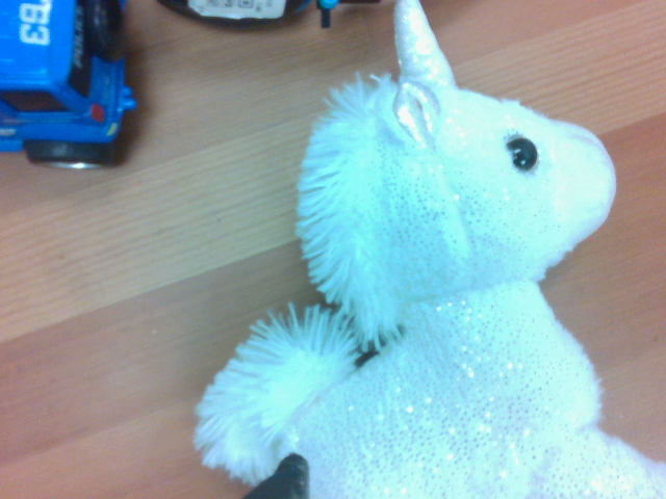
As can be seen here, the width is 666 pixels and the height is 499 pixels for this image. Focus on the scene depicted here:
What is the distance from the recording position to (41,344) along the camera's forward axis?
233mm

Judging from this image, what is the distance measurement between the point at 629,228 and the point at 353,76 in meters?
0.12

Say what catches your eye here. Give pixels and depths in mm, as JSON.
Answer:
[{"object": "blue toy car", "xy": [62, 78], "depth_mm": 186}]

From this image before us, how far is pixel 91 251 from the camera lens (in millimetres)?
236

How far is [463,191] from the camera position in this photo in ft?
0.63

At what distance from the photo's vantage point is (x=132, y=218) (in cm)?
23.8

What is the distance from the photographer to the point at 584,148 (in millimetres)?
201

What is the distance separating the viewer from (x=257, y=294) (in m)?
0.24

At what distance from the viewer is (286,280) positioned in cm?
23.9

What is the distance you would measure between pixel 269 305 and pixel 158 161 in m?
0.07

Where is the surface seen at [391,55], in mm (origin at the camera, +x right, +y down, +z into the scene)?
(22, -73, 244)

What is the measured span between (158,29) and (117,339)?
0.387ft

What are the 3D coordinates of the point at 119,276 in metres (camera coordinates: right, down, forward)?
(-0.080, 0.012, 0.236)

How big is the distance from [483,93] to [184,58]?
0.379ft

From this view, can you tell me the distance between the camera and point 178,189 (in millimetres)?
239
